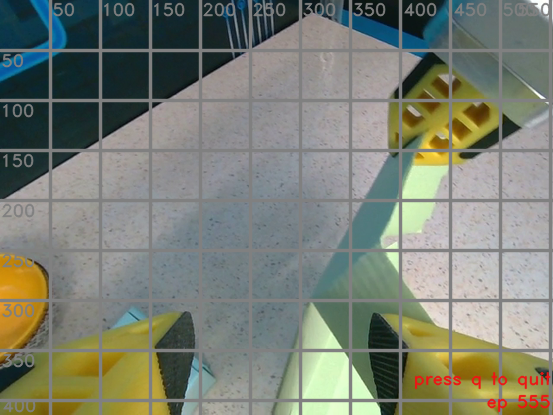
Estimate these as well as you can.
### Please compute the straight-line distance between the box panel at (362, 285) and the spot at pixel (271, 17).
About 70 cm.

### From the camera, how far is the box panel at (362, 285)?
About 11 cm.

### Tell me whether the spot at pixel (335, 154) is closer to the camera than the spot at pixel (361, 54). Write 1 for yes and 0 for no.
1

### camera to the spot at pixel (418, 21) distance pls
About 66 cm.

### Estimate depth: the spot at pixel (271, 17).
About 67 cm.

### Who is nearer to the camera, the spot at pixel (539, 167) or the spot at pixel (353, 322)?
The spot at pixel (353, 322).

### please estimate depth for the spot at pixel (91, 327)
About 37 cm.

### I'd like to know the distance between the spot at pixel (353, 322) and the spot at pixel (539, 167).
About 51 cm.

